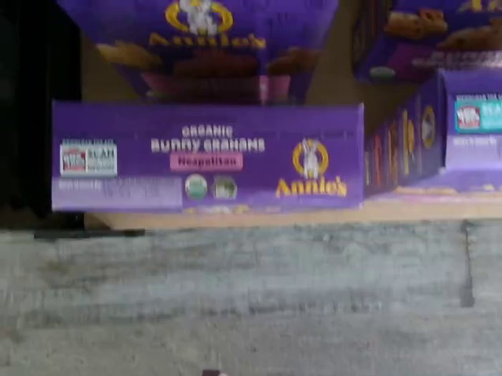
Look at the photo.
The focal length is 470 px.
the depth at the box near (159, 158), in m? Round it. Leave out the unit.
0.21
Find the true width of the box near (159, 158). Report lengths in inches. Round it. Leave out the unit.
2
